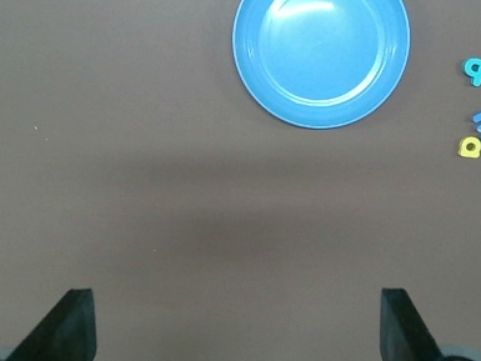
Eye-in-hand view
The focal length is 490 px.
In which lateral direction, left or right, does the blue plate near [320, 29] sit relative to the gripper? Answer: Right, that's it.
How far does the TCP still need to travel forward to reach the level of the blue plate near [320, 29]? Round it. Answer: Something like 40cm.
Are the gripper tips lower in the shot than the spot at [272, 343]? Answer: No.
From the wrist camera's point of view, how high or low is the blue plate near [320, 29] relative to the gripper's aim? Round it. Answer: Around 13cm up, I think.
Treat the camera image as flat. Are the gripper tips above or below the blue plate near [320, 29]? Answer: In the camera image, the gripper tips are below the blue plate near [320, 29].
